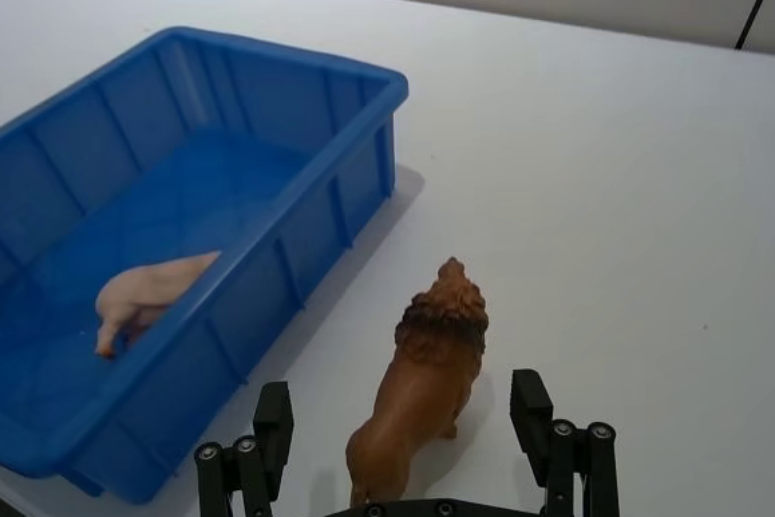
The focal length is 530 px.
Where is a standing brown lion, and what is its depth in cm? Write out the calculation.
Position in the image: (430, 351)
Opposite edges: (385, 374), (464, 407)
Apparent size = √((464 - 385)² + (407 - 374)²) = 86 px
Physical size ≈ 3.2 cm
Depth = focal length × physical size / apparent size = 530 × 3.2 / 86 = 19.7 cm
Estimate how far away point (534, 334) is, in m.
0.254
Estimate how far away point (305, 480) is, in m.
0.215
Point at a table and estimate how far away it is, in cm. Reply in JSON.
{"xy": [656, 202], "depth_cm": 30.8}
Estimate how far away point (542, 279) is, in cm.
27.6
